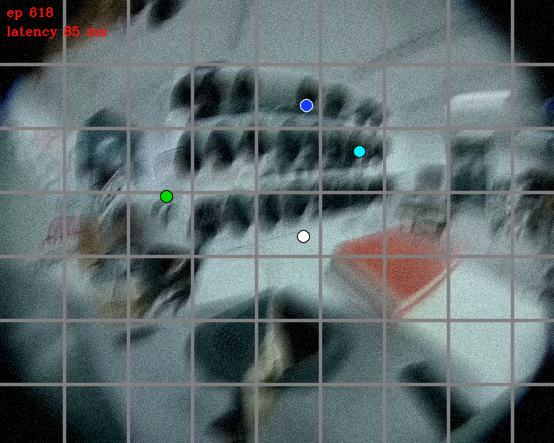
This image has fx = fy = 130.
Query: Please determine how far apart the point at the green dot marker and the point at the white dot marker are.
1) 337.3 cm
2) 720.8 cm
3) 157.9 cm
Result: 2
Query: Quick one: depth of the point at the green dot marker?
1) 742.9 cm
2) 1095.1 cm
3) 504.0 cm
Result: 3
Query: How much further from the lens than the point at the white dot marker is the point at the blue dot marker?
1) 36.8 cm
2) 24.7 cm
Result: 2
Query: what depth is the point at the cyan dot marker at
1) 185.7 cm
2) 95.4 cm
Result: 2
